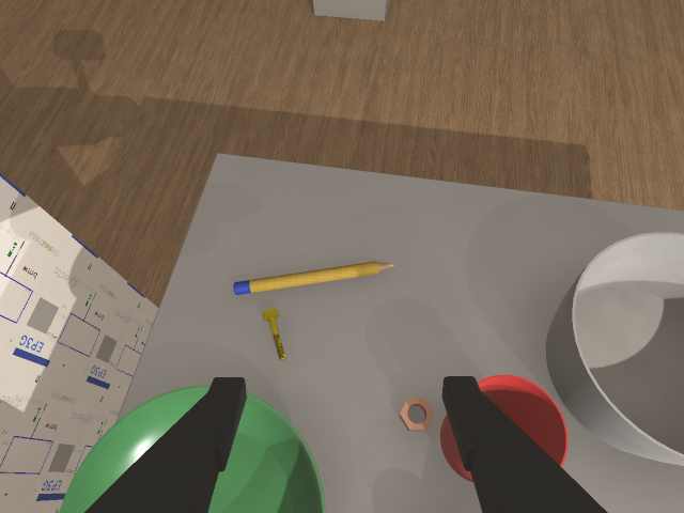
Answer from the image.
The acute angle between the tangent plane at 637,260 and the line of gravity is 7 degrees.
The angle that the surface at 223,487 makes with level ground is 0 degrees.
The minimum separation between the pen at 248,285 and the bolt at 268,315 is 17 mm.
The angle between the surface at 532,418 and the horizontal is 88 degrees.
